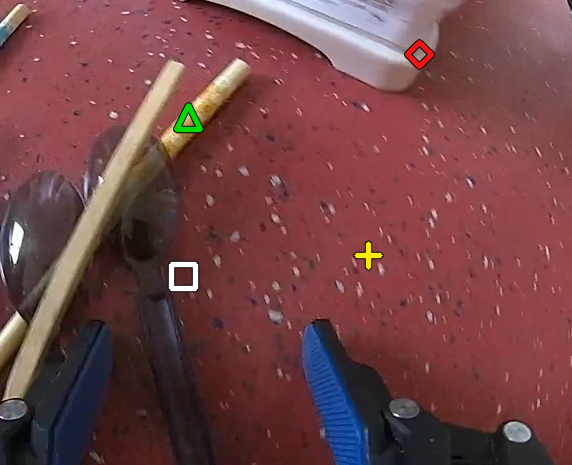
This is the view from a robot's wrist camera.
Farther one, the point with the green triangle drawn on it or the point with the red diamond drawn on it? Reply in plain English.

As for the point with the green triangle drawn on it and the point with the red diamond drawn on it, the farther away is the point with the red diamond drawn on it.

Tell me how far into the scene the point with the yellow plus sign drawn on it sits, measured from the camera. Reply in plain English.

The point with the yellow plus sign drawn on it appears at a camera distance of 15.2cm.

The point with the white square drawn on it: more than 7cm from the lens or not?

yes

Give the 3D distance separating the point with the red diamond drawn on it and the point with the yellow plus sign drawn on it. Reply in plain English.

The point with the yellow plus sign drawn on it lies at a distance from the point with the red diamond drawn on it of about 9.9cm.

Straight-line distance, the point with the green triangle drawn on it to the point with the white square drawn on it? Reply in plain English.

Measured in 3D, the distance from the point with the green triangle drawn on it to the point with the white square drawn on it is 6.0cm.

